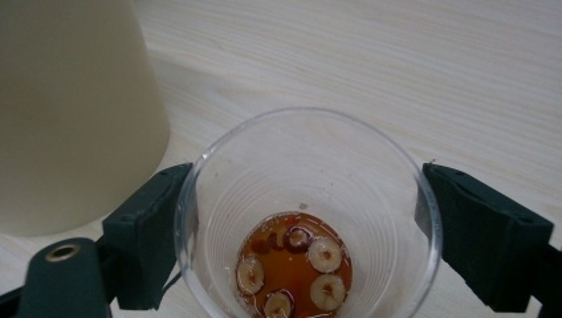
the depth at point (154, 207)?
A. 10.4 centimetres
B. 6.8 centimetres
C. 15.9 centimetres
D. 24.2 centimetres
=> B
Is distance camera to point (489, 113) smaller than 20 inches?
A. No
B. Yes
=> B
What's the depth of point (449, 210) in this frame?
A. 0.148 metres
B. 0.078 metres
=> B
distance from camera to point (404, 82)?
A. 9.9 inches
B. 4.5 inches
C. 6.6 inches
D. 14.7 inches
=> A
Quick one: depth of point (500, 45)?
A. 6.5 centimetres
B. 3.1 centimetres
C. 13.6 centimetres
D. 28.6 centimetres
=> D
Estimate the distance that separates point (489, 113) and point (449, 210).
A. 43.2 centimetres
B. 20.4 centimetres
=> B
